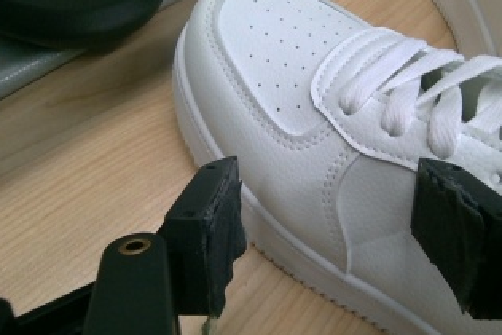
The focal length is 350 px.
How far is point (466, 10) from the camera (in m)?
0.248
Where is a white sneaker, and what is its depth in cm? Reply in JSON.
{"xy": [301, 98], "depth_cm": 12.4}
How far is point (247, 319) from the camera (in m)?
0.142
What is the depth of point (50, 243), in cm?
13.7
